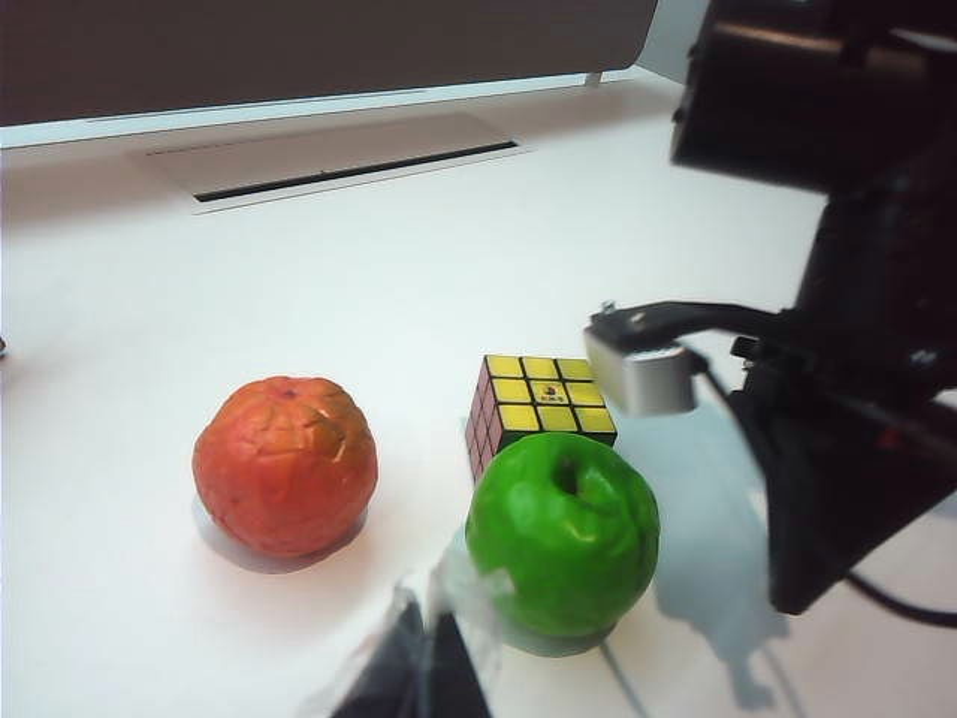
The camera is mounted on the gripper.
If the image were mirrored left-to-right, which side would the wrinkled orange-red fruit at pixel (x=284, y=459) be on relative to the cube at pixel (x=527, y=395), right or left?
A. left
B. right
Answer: B.
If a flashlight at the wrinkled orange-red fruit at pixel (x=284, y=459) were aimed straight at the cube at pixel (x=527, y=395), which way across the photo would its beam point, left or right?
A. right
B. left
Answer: A.
